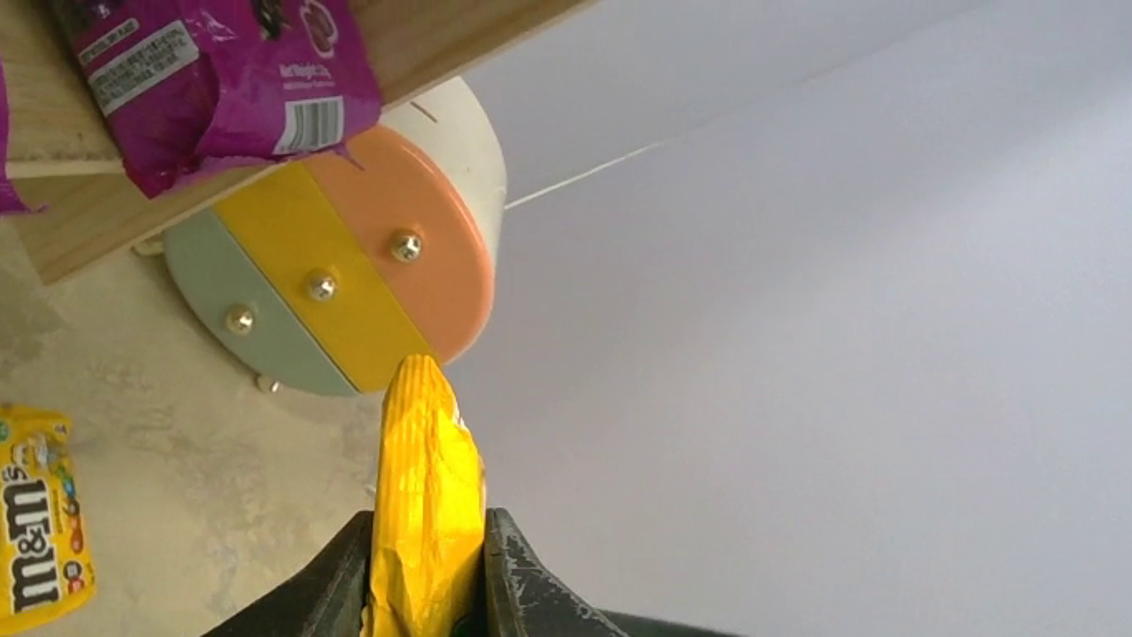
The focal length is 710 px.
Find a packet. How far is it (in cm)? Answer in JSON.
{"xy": [40, 563], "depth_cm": 40.0}
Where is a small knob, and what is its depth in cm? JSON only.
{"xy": [241, 316], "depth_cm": 53.8}
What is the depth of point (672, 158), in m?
0.85
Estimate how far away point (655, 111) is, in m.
0.81
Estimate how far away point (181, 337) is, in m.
0.56
